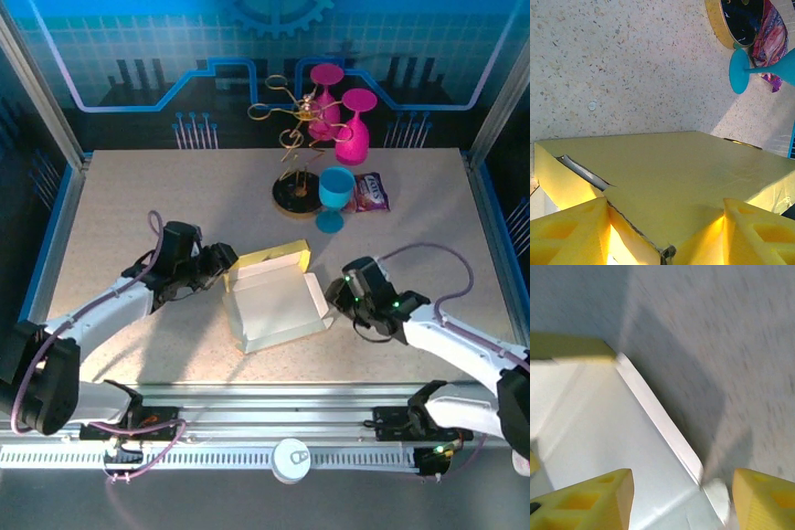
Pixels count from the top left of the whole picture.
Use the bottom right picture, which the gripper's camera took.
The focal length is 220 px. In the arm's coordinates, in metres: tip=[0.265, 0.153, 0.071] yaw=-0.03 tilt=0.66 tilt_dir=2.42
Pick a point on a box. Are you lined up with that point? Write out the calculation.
Box: at (613, 430)
Where the gripper would land if lowered straight down: (731, 444)
Error right in the image ~ -0.115 m
Error up in the image ~ 0.000 m
Image right, in the arm's axes = (cos(yaw), sin(yaw)) = (cos(-0.03), sin(-0.03)) = (1.000, -0.030)
Image up, in the arm's axes = (-sin(yaw), cos(yaw)) = (0.030, 1.000)
Move = error right * image right + error up * image up = -0.115 * (1.000, -0.030) + 0.000 * (0.030, 1.000) = (-0.115, 0.003) m
Goal = tip + move = (0.265, 0.153) + (-0.115, 0.003) = (0.150, 0.156) m
Length of the move = sqrt((-0.115)**2 + 0.003**2) = 0.115 m
Lined up (within 0.02 m)? 0.115 >= 0.02, so no
